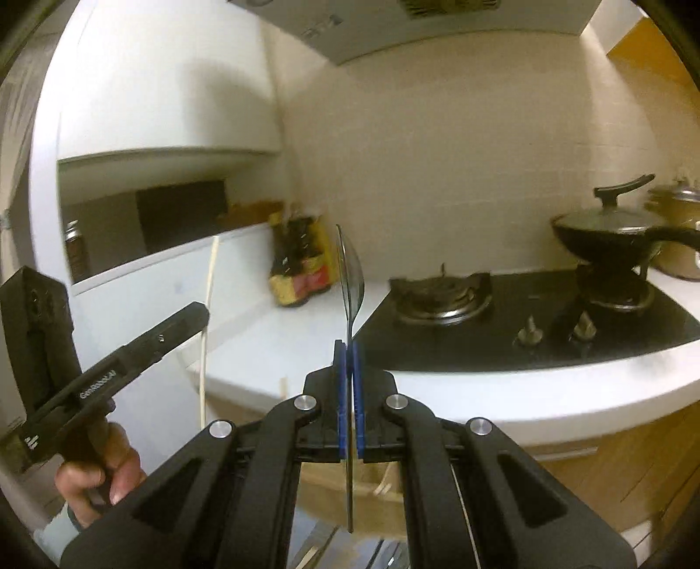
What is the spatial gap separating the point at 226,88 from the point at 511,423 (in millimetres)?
1005

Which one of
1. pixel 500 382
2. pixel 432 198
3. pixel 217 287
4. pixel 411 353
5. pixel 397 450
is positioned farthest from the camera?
pixel 432 198

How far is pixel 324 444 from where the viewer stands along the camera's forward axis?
6.6cm

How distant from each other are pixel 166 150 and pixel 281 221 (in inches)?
14.81

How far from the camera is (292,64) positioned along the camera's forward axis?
2.406 feet

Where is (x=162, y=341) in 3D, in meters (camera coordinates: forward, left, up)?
(0.121, 0.103, -0.031)

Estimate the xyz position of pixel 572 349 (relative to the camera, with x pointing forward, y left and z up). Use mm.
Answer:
(275, -315, -88)

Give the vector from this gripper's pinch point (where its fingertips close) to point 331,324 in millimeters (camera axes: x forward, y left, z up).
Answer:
(466, 40, -48)

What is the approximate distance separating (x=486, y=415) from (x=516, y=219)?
0.612 metres

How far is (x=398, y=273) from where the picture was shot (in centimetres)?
84.6

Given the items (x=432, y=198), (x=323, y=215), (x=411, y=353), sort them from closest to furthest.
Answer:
(x=411, y=353) < (x=432, y=198) < (x=323, y=215)

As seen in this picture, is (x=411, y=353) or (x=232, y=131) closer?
(x=411, y=353)

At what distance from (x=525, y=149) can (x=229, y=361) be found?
920mm

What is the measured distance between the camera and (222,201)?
3.338 ft

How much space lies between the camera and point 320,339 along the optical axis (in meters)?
0.530

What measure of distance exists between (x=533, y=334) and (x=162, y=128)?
84.6cm

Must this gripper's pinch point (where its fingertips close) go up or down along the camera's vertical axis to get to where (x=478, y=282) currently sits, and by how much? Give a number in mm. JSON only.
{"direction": "up", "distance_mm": 44}

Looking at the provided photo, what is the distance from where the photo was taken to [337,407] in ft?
0.264

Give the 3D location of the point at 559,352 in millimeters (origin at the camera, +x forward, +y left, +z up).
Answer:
(282, -291, -92)

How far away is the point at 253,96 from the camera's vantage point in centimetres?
70.4

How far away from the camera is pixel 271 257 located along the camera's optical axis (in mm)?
797

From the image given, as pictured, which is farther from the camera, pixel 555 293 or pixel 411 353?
pixel 555 293

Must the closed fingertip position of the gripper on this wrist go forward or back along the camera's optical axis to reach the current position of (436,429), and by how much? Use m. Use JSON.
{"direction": "back", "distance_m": 0.064}

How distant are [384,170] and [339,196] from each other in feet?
0.564

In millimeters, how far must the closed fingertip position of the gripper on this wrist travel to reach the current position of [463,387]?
242

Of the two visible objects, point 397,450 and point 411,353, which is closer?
point 397,450

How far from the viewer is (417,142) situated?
689 mm
